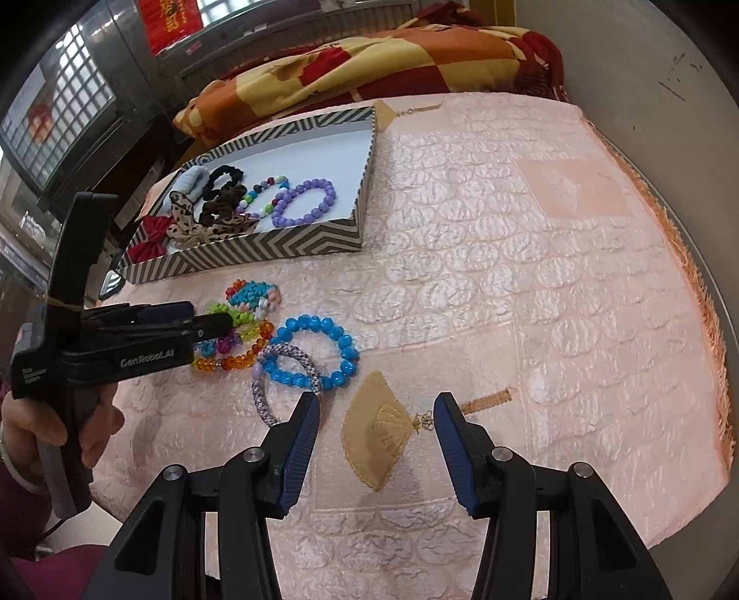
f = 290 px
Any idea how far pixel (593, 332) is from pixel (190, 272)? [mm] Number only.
367

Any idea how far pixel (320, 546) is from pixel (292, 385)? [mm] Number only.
109

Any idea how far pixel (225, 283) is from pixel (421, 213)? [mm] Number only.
187

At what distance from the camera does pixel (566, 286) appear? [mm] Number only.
177

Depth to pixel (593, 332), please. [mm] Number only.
158

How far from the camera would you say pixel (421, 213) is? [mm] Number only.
229

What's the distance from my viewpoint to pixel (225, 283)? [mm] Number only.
235

